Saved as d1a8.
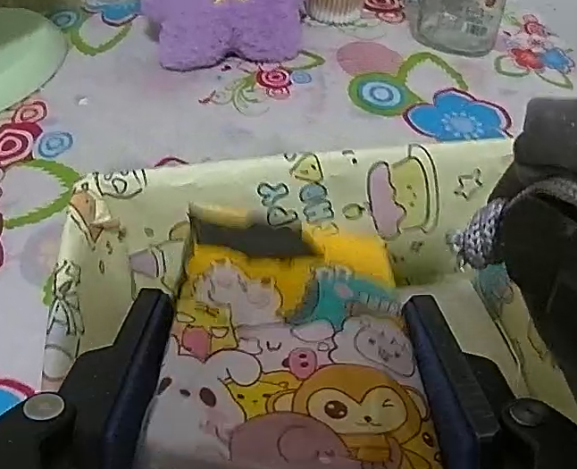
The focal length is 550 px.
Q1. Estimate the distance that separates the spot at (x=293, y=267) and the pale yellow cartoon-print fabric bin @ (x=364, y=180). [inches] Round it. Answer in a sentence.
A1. The spot at (x=293, y=267) and the pale yellow cartoon-print fabric bin @ (x=364, y=180) sit about 4 inches from each other.

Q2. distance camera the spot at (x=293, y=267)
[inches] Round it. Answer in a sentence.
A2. Along the camera's viewing axis, the spot at (x=293, y=267) is 5 inches out.

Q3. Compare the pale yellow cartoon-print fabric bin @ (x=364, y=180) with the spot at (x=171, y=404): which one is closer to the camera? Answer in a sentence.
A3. In this photo, of the pale yellow cartoon-print fabric bin @ (x=364, y=180) and the spot at (x=171, y=404), the one closer to the camera is the spot at (x=171, y=404).

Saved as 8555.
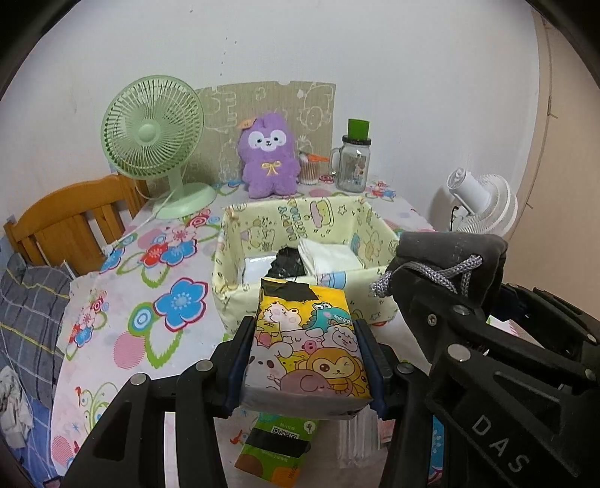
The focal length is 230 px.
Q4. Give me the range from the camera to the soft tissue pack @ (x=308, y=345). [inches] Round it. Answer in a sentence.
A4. As far as I can tell, the soft tissue pack @ (x=308, y=345) is 4 inches from the camera.

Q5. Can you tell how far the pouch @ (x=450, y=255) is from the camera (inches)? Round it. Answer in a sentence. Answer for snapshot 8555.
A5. The pouch @ (x=450, y=255) is at a depth of 3 inches.

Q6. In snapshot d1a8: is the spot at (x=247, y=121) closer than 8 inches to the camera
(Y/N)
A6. N

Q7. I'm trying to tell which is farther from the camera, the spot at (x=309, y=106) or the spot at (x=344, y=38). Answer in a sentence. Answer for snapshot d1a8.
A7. Of the spot at (x=309, y=106) and the spot at (x=344, y=38), the one farther from the camera is the spot at (x=344, y=38).

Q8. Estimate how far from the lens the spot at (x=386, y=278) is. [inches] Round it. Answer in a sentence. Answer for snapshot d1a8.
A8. The depth of the spot at (x=386, y=278) is 5 inches.

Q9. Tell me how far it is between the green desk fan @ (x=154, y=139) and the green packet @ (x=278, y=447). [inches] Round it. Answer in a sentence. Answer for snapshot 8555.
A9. As the crow flies, the green desk fan @ (x=154, y=139) to the green packet @ (x=278, y=447) is 19 inches.

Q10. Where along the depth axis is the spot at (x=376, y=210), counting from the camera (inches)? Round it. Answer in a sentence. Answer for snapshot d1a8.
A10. In camera coordinates, the spot at (x=376, y=210) has a depth of 9 inches.

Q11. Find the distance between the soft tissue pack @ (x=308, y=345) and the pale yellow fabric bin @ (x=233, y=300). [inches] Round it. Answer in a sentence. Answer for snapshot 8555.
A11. The distance of the soft tissue pack @ (x=308, y=345) from the pale yellow fabric bin @ (x=233, y=300) is about 4 inches.

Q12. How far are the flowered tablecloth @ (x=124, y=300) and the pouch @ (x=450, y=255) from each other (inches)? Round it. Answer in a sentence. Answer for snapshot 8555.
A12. The pouch @ (x=450, y=255) lies at a distance from the flowered tablecloth @ (x=124, y=300) of about 16 inches.

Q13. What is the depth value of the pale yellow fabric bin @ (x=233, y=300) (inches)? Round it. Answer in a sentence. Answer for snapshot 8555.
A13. Looking through the camera, the pale yellow fabric bin @ (x=233, y=300) is about 7 inches away.

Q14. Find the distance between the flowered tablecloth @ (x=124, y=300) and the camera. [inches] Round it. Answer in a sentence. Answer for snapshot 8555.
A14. The depth at the flowered tablecloth @ (x=124, y=300) is 11 inches.

